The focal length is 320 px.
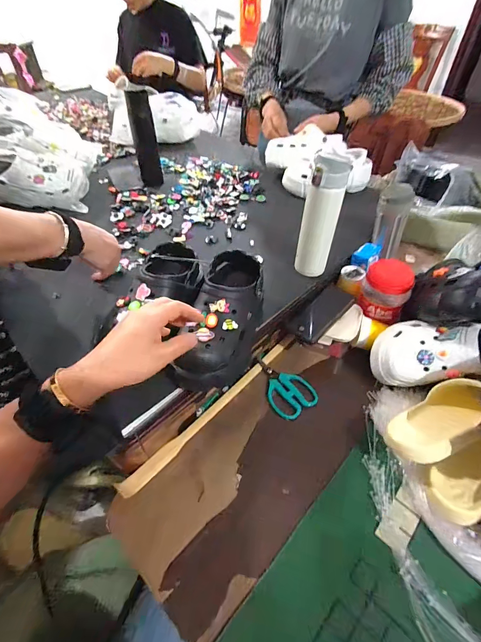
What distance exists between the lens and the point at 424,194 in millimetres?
1081

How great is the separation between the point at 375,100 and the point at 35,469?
1182 millimetres

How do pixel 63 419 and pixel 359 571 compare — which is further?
pixel 359 571

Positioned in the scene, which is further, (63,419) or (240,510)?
(240,510)

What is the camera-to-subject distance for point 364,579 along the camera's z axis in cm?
39.9

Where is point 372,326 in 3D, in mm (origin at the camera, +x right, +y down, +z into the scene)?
(260, 11, 630)

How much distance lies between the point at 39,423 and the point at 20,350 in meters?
0.38

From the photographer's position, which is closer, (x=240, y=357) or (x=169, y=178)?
(x=240, y=357)

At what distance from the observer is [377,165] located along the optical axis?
159.1cm

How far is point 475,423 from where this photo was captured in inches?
17.91

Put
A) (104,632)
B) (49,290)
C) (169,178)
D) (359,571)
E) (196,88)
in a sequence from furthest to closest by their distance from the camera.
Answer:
(196,88) > (169,178) > (49,290) > (104,632) > (359,571)

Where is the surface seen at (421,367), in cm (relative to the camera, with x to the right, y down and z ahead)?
(30.4, 7.7, 53.3)

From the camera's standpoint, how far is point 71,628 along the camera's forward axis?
1.481 ft

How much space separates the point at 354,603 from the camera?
37.6cm

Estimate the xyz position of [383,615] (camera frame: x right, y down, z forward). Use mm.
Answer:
(169, 348, 374)

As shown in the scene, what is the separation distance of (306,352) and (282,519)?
310 millimetres

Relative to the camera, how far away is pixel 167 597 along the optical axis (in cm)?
40.0

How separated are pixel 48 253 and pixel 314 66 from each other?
91.3 cm

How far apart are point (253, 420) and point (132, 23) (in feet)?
6.35

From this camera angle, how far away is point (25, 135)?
2.556 feet

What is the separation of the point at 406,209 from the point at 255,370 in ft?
1.56

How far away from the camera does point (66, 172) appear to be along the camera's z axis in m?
0.82

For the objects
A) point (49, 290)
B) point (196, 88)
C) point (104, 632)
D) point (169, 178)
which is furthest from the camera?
point (196, 88)
